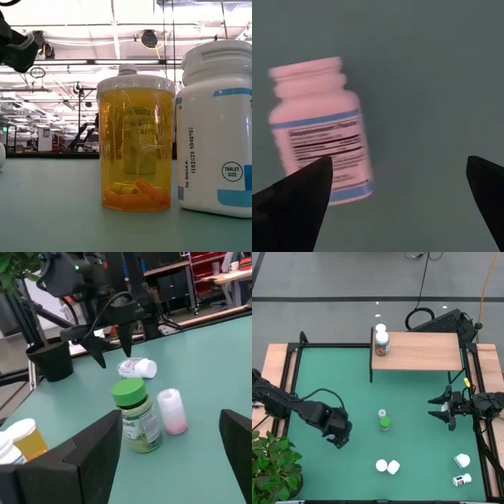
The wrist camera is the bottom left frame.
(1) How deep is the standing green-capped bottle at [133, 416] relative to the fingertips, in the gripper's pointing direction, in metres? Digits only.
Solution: 0.154
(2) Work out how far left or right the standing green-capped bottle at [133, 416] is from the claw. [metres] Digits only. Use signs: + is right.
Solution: -0.030
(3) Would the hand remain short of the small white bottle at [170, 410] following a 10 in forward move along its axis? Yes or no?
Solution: No.
